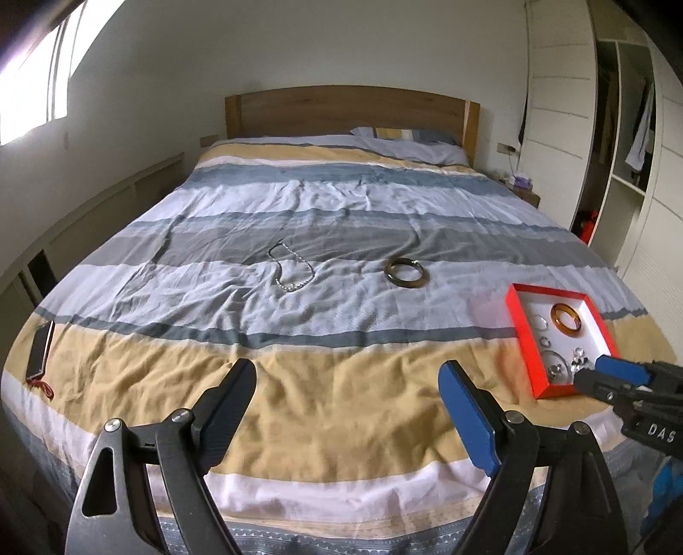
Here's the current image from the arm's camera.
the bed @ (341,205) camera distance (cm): 73.2
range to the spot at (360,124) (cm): 156.3
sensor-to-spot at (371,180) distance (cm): 99.3
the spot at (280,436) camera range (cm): 23.0
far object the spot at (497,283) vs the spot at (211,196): spot at (211,196)
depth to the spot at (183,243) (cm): 54.1
